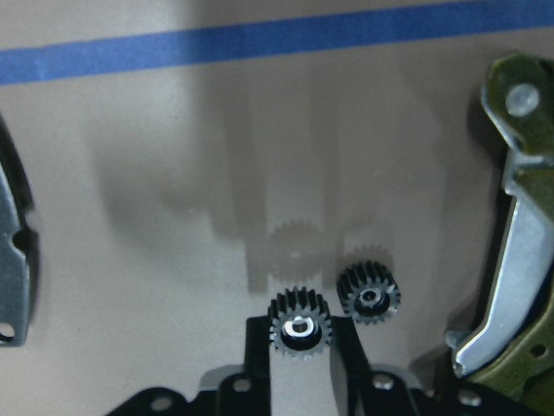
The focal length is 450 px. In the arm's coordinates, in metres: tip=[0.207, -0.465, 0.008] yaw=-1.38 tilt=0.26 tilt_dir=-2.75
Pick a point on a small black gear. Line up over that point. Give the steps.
Small black gear: at (369, 291)
Going straight down, the gripper lands at: (299, 345)
Gap right in the image ≈ 0.027 m
Gap up in the image ≈ 0.014 m
Image right, in the arm's axes = (cos(yaw), sin(yaw)) = (cos(-1.38), sin(-1.38)) = (0.190, -0.982)
Image up, in the arm's axes = (-sin(yaw), cos(yaw)) = (0.982, 0.190)
Move = gap right · image right + gap up · image up = 0.027 · (0.190, -0.982) + 0.014 · (0.982, 0.190) = (0.019, -0.024) m
New position = tip + move = (0.207, -0.465) + (0.019, -0.024) = (0.226, -0.489) m
Distance to move = √(0.019² + (-0.024)²) = 0.031 m
Lined up already (within 0.02 m)? 0.031 ≥ 0.02, so no
